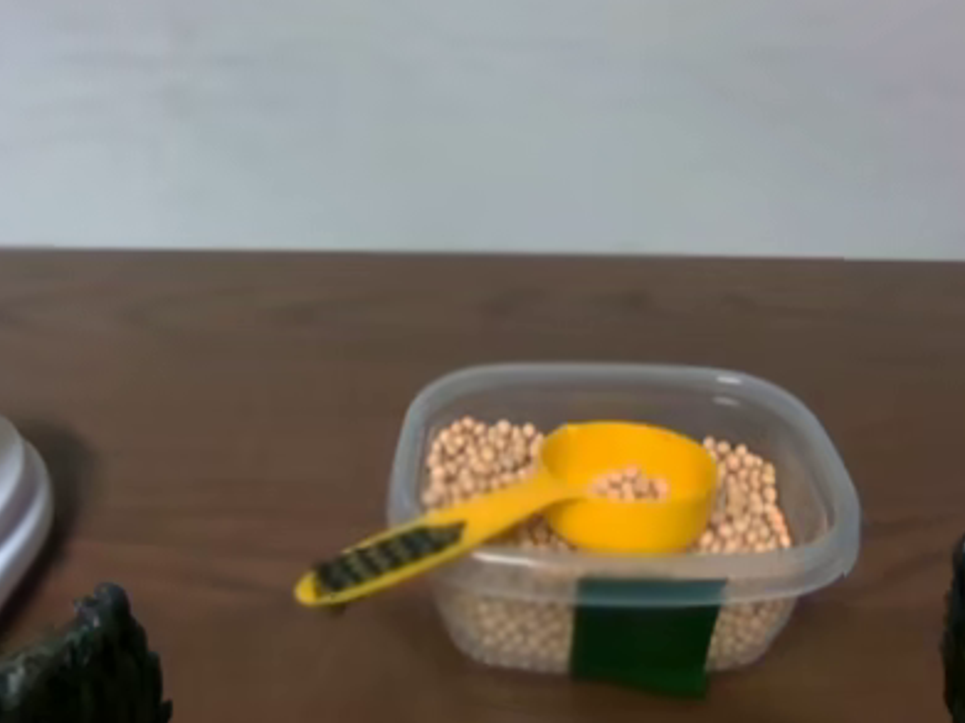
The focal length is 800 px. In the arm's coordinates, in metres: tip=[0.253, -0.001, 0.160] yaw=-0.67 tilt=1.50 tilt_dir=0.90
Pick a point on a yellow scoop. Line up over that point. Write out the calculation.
Yellow scoop: at (618, 526)
Spot straight below the gripper: below the image
Gap right in the image ≈ 0.035 m
Gap up in the image ≈ 0.140 m
Image right, in the arm's axes = (cos(yaw), sin(yaw)) = (cos(-0.67), sin(-0.67)) = (0.784, -0.621)
Image up, in the arm's axes = (-sin(yaw), cos(yaw)) = (0.621, 0.784)
Move = gap right × image right + gap up × image up = 0.035 × (0.784, -0.621) + 0.140 × (0.621, 0.784) = (0.114, 0.088) m
Target = tip + move = (0.253, -0.001) + (0.114, 0.088) = (0.367, 0.087) m
Distance to move = √(0.114² + 0.088²) = 0.144 m
Lined up before the move (within 0.02 m)? 0.144 ≥ 0.02, so no
